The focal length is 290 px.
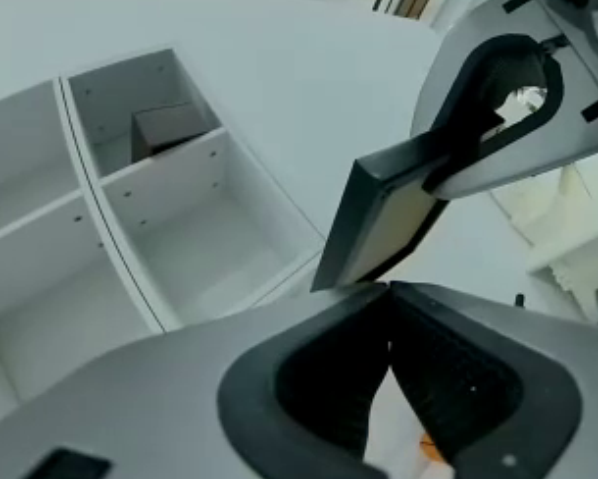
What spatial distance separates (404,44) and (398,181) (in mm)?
1812

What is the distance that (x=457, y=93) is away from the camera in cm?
12.2

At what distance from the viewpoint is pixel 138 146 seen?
0.604 meters

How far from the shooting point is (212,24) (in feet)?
3.713

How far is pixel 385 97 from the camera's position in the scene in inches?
45.71

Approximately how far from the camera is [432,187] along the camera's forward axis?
0.141 metres

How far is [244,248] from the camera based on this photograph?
81.0 centimetres

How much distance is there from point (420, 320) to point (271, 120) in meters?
0.997

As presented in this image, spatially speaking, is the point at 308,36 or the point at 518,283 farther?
the point at 308,36

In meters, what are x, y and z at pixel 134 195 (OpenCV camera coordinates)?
(-0.344, -0.073, 0.617)

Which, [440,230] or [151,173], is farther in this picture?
[440,230]

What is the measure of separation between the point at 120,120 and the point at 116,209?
34.3 cm

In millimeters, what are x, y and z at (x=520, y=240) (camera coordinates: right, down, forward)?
(855, 58, 984)

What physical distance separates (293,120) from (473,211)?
0.764 meters

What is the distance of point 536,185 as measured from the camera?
96.9 cm

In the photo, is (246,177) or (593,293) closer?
(246,177)

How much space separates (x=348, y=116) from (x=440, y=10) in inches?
129.98

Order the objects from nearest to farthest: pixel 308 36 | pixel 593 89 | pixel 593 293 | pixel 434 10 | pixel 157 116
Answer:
pixel 593 89
pixel 157 116
pixel 593 293
pixel 308 36
pixel 434 10

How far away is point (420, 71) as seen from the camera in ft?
4.309

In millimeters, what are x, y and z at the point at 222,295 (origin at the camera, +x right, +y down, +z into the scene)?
(-182, 135, 760)

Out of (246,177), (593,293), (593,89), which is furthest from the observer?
(593,293)

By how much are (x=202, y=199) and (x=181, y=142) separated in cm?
24.5

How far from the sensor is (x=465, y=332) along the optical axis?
0.241 feet
